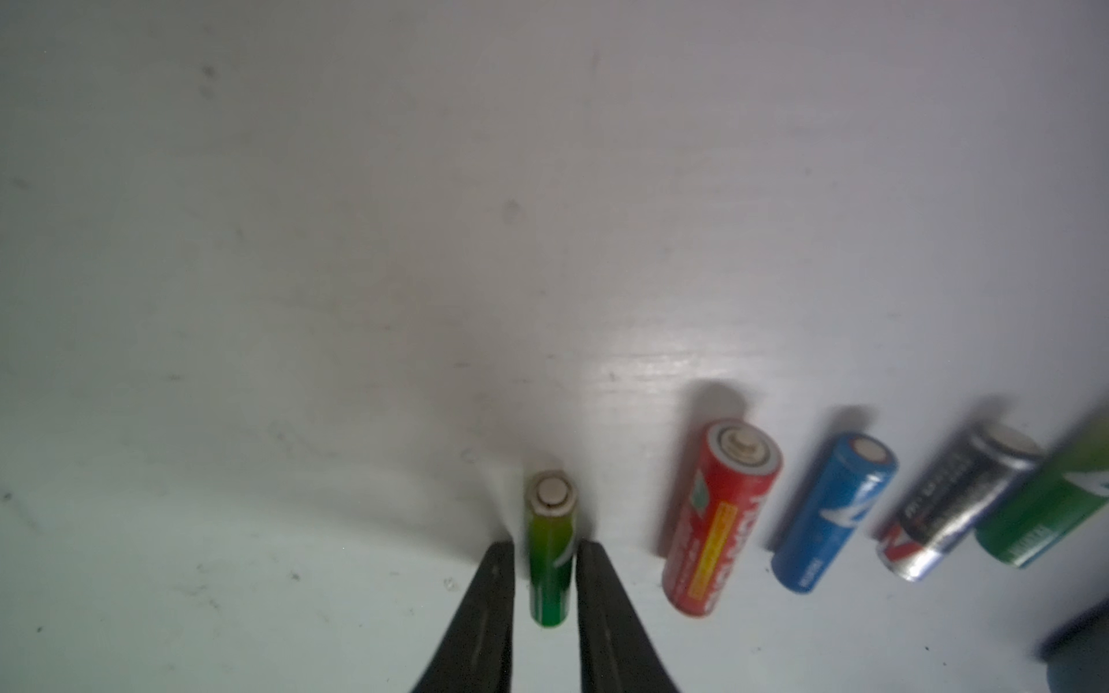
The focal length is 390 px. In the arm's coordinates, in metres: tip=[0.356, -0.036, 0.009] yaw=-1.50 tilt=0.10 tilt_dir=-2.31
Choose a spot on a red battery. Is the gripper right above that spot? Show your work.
Red battery: pixel (720, 515)
Spot straight below the gripper: (550, 562)
Gap right in the image ≈ 0.031 m
Gap up in the image ≈ 0.027 m
Image right, in the arm's axes = (cos(yaw), sin(yaw)) = (cos(-1.50), sin(-1.50)) = (0.071, -0.997)
Image up, in the arm's axes = (-sin(yaw), cos(yaw)) = (0.997, 0.071)
Move = gap right × image right + gap up × image up = 0.031 × (0.071, -0.997) + 0.027 × (0.997, 0.071) = (0.029, -0.029) m
Target = tip + move = (0.356, -0.036) + (0.029, -0.029) = (0.385, -0.065) m
Length of the move = √(0.029² + (-0.029)²) = 0.041 m
Lined up (within 0.02 m)? 0.041 ≥ 0.02, so no
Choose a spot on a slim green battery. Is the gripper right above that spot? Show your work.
Slim green battery: pixel (550, 564)
Spot straight below the gripper: (550, 562)
Gap right in the image ≈ -0.001 m
Gap up in the image ≈ 0.010 m
Image right, in the arm's axes = (cos(yaw), sin(yaw)) = (cos(-1.50), sin(-1.50)) = (0.071, -0.997)
Image up, in the arm's axes = (-sin(yaw), cos(yaw)) = (0.997, 0.071)
Move = gap right × image right + gap up × image up = -0.001 × (0.071, -0.997) + 0.010 × (0.997, 0.071) = (0.010, 0.002) m
Target = tip + move = (0.356, -0.036) + (0.010, 0.002) = (0.366, -0.034) m
Length of the move = √(0.010² + 0.002²) = 0.010 m
Lined up (within 0.02 m)? 0.010 < 0.02, so yes
